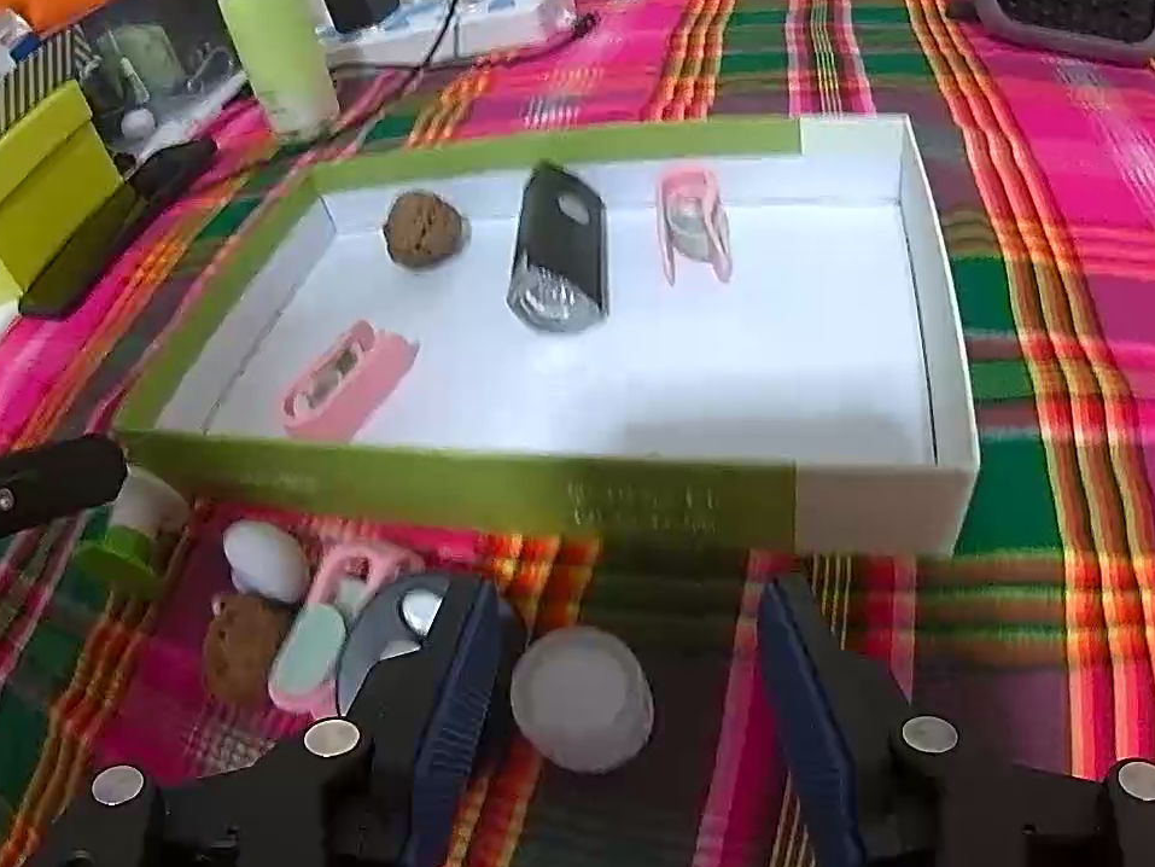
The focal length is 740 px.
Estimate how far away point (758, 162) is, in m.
0.25
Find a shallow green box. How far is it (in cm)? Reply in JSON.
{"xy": [507, 489], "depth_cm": 16.9}
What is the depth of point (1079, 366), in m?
0.19
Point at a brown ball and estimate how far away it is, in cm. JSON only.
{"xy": [244, 650], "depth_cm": 15.3}
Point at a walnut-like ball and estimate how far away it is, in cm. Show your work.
Pixel: (425, 227)
Edge pixels: (398, 264), (445, 201)
Apparent size = sqrt((445 - 398)^2 + (264 - 201)^2) = 79 px
Real size: about 2.9 cm
Distance = focal length * real size / apparent size = 740 * 2.9 / 79 = 27.2 cm
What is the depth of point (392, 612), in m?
0.15
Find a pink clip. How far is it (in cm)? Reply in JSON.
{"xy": [356, 574], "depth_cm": 16.5}
